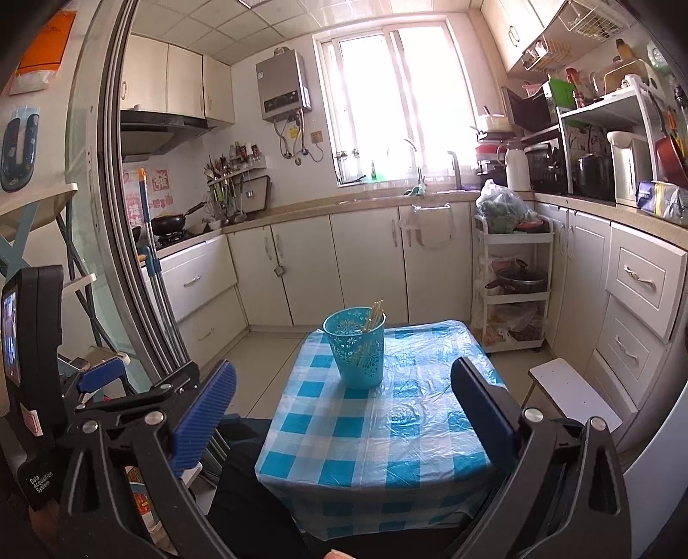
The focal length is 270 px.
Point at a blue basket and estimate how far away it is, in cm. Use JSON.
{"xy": [359, 354], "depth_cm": 52.3}
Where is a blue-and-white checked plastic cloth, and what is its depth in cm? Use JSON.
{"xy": [395, 455], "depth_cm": 38.0}
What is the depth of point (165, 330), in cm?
63.5
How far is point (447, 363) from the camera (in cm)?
59.2
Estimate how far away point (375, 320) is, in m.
0.573
